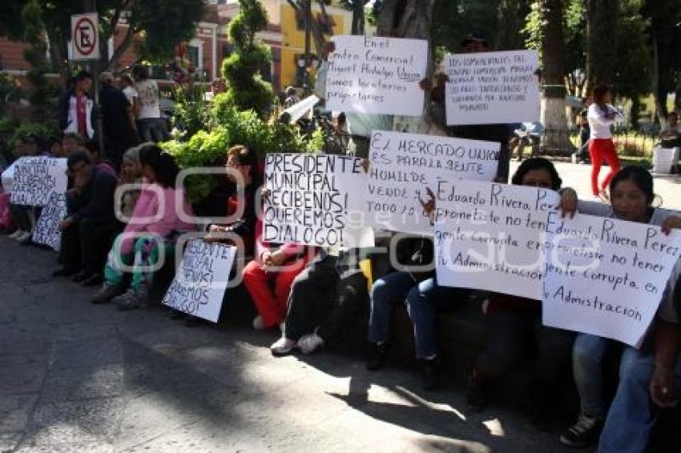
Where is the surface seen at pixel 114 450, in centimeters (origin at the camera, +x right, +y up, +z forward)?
(-112, -111, 354)

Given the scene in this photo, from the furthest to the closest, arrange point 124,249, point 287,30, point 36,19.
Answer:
1. point 287,30
2. point 36,19
3. point 124,249

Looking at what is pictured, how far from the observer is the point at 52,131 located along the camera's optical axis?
11188 millimetres

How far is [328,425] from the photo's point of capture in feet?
12.5

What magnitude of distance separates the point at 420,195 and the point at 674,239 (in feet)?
5.22

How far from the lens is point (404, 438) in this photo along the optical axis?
12.1ft

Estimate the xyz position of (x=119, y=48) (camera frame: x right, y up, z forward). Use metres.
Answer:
(-8.39, 6.78, 27.31)

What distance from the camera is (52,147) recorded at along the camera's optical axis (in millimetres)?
8609

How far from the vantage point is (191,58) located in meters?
47.8

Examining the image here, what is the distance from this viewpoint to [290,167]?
494cm

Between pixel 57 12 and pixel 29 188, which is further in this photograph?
pixel 57 12

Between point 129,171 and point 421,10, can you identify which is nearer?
point 421,10

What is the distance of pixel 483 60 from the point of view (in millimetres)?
4613

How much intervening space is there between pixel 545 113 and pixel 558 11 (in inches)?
103

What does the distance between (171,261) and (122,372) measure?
1.67 m

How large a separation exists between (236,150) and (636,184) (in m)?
3.05

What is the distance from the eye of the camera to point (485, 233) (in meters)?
4.05

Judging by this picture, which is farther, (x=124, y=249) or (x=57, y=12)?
(x=57, y=12)

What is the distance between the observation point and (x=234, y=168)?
5480 mm

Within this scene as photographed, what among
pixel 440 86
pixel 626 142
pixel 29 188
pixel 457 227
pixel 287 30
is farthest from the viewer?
pixel 287 30

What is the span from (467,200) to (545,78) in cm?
1649

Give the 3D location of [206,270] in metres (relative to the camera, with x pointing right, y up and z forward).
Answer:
(-1.02, -0.34, 5.45)

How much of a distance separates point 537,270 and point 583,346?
0.52m
